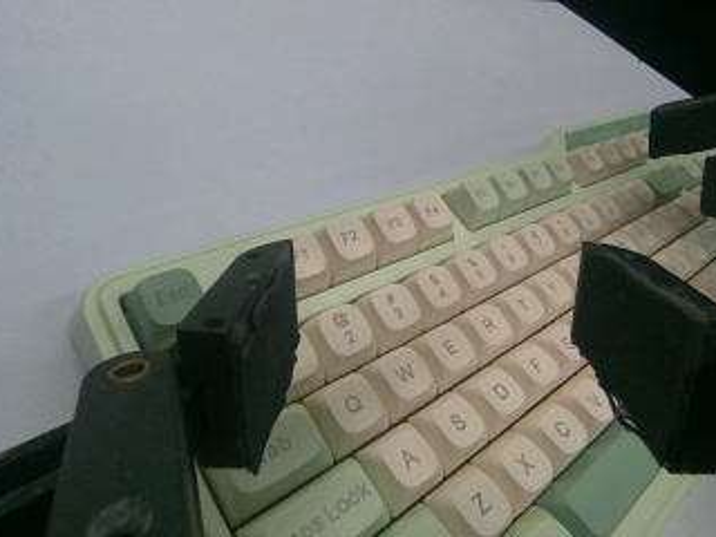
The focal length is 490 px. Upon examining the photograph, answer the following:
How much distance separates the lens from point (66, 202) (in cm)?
18.5

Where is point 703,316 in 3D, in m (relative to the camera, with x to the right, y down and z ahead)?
(0.049, 0.007, 0.065)

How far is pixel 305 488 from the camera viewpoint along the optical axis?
4.45 inches

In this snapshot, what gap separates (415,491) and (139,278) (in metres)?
0.092

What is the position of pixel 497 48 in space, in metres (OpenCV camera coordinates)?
(0.118, -0.186, 0.403)

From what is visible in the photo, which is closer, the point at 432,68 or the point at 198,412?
the point at 198,412

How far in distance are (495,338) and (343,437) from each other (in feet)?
0.201

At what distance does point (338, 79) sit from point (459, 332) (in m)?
0.203

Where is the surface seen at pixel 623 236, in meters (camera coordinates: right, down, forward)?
(0.120, -0.015, 0.213)

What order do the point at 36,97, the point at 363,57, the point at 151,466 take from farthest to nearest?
the point at 363,57 → the point at 36,97 → the point at 151,466

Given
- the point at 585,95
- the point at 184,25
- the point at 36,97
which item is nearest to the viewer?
the point at 36,97

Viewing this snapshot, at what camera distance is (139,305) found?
123 millimetres

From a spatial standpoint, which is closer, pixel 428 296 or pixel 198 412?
pixel 198 412

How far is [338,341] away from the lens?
0.134 m

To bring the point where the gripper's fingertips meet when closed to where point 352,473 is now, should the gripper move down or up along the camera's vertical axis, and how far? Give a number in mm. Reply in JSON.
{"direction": "down", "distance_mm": 47}

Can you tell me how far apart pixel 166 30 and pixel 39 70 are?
7.8cm

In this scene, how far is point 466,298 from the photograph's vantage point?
16.3cm

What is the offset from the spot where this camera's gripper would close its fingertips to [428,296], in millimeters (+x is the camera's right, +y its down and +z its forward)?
(6, 7, 43)

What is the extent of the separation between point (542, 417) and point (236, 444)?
0.101 m

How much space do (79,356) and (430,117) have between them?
231mm

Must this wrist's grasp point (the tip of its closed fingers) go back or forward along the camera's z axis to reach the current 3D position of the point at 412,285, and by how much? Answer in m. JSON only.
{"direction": "forward", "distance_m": 0.045}

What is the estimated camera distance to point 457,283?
0.539ft

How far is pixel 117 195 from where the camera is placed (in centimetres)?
19.4

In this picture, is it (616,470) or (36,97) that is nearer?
(616,470)

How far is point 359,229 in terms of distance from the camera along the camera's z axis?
0.159m

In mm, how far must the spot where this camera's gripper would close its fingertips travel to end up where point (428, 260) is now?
61

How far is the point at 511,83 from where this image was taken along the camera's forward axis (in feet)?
1.197
